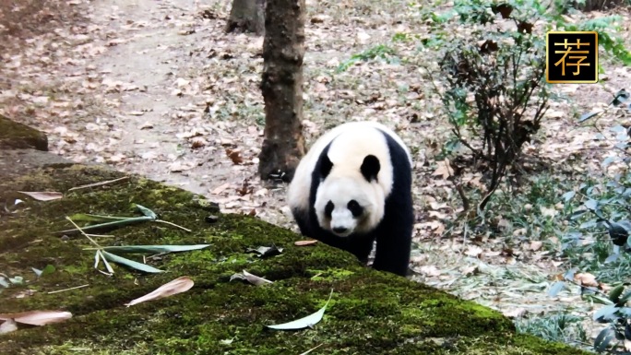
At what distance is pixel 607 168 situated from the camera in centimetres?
686

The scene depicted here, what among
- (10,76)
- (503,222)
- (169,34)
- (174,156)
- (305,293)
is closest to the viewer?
(305,293)

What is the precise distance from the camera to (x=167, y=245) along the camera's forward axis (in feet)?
7.22

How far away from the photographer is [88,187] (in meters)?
2.77

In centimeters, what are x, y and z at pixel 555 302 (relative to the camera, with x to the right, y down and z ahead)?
(159, 83, 466)

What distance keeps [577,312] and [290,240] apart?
2782 mm

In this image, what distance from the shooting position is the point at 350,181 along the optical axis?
480 centimetres

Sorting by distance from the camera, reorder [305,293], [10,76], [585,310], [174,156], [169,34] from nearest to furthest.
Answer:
[305,293] < [585,310] < [174,156] < [10,76] < [169,34]

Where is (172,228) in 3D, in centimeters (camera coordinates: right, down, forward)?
(-48, 17, 238)

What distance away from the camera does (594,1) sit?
12359 mm

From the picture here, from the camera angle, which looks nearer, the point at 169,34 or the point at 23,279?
the point at 23,279

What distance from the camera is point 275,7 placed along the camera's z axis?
713cm

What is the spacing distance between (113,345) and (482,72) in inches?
224

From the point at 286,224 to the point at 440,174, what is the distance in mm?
1762

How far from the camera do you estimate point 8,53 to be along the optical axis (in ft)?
42.3

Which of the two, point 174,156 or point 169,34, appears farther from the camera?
point 169,34

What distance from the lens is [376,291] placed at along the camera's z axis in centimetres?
186

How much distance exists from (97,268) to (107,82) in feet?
32.3

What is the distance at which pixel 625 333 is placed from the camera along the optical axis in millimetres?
2428

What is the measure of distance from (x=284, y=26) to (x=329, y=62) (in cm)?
404

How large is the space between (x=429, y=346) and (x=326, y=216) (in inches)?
133

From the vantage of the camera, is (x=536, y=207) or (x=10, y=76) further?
(x=10, y=76)

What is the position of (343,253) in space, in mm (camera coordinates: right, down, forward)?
(89, 239, 2217)
